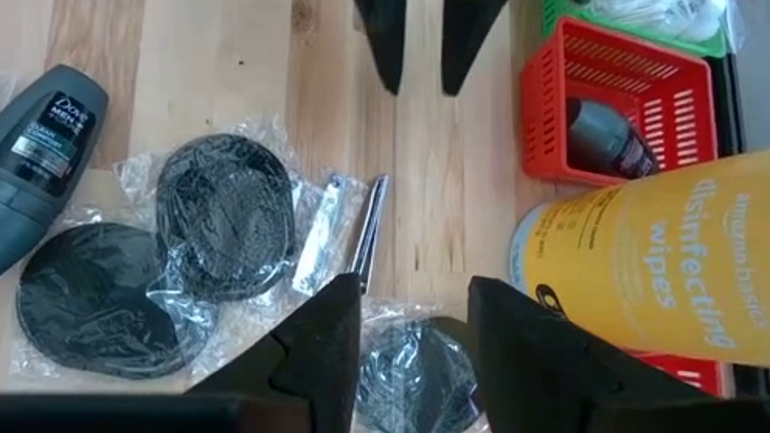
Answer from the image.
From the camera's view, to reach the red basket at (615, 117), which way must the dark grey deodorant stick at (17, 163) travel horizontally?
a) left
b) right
b
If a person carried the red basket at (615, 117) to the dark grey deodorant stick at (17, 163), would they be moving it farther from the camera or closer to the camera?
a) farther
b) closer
b
